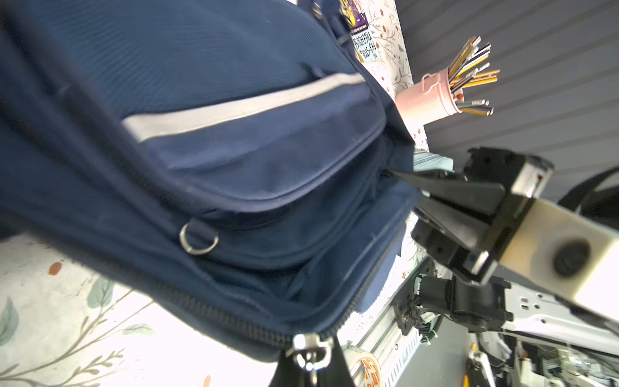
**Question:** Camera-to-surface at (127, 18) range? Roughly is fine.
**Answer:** 9 cm

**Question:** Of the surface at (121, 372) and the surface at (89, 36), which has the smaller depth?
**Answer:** the surface at (89, 36)

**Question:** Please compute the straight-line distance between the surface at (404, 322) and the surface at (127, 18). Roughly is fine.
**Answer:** 50 cm

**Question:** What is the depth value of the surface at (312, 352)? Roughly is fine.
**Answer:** 7 cm

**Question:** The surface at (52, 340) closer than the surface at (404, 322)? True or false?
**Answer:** true

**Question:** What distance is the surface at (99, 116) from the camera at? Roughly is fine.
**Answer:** 7 cm

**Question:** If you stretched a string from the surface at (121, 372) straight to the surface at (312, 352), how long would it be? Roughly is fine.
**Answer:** 19 cm

